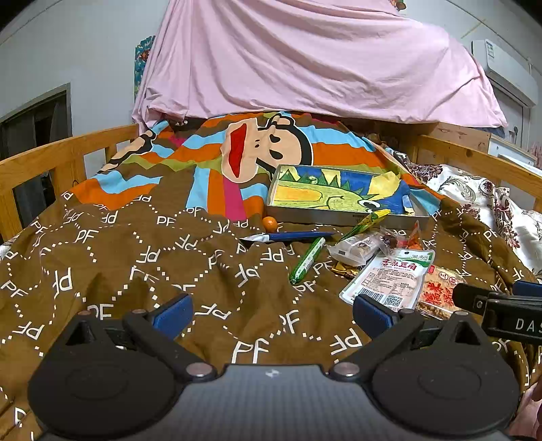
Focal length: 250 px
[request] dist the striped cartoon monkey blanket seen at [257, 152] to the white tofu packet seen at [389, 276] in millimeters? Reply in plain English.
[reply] The distance is about 507 mm.
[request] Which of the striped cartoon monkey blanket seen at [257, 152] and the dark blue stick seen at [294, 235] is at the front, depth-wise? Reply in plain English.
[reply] The dark blue stick is the nearer one.
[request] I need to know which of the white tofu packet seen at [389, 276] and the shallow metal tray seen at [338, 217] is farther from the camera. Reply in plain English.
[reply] The shallow metal tray is farther.
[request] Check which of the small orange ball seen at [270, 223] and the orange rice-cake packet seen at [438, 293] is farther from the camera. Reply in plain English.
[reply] The small orange ball is deeper.
